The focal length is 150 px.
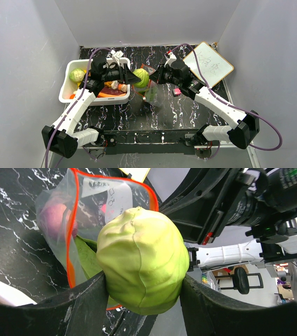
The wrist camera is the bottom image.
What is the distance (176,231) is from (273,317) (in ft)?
0.294

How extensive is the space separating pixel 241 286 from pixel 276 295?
2.827 feet

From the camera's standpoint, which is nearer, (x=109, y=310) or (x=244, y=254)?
(x=109, y=310)

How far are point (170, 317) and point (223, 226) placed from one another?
0.500 m

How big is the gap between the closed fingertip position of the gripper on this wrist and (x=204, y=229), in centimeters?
10.5

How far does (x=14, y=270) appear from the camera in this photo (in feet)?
0.956

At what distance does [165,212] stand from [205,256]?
1.298 feet

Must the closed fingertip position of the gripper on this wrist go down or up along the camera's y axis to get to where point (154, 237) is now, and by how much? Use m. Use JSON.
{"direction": "up", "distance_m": 0.030}

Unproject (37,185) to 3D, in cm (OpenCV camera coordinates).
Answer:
(-25.5, -16.1, 35.4)

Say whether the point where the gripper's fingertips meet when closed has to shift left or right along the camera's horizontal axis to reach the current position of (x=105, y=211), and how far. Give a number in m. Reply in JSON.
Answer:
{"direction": "left", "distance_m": 0.049}

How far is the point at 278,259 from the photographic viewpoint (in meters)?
0.431

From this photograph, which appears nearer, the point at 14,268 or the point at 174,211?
the point at 174,211

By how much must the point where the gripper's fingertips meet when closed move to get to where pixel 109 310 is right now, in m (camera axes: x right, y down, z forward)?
(-0.098, 0.141, 0.268)

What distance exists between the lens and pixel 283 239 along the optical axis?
0.257 meters

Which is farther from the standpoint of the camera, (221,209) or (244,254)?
(244,254)

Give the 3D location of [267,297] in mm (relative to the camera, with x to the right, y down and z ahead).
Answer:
(1779, 646, 2178)

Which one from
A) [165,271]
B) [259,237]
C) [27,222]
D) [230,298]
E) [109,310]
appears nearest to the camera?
[230,298]

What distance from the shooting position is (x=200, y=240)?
20.4cm

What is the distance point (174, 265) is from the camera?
4.25 inches

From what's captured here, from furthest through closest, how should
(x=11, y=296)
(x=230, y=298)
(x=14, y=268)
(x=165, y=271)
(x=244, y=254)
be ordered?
(x=244, y=254), (x=14, y=268), (x=11, y=296), (x=165, y=271), (x=230, y=298)

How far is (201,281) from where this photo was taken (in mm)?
865

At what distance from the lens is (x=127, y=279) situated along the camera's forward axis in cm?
10.7

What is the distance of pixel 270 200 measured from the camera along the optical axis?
0.200m

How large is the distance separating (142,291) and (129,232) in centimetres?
4.3

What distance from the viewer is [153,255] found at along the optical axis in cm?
10.1

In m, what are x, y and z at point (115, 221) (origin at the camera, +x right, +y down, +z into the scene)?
(-0.025, -0.026, 0.122)

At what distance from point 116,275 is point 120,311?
1.215 feet
